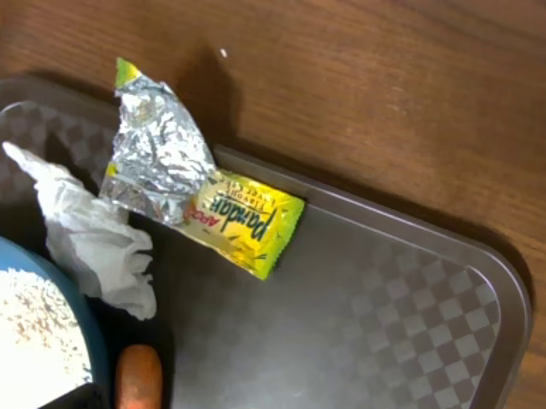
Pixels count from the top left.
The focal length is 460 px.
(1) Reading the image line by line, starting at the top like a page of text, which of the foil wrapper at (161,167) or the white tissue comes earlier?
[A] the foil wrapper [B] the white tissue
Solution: A
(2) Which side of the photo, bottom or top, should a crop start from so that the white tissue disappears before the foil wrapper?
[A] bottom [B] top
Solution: A
